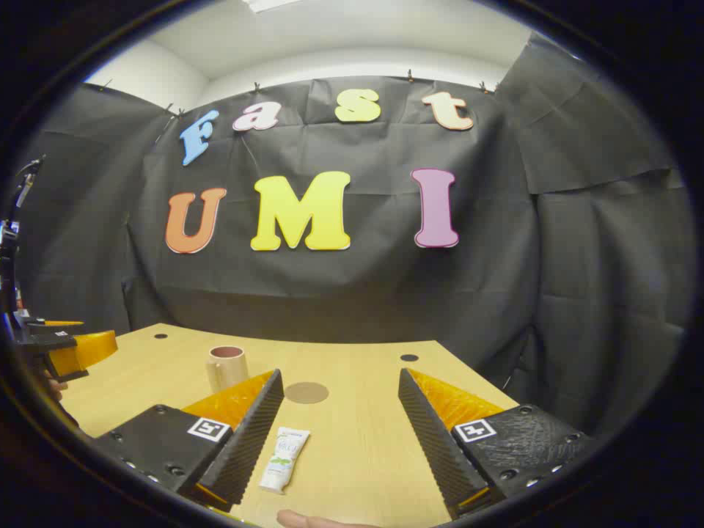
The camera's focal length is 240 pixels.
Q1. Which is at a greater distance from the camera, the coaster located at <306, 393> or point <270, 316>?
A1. point <270, 316>

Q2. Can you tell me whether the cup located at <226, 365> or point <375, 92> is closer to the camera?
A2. cup located at <226, 365>

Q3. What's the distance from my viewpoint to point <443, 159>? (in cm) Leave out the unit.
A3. 75.6

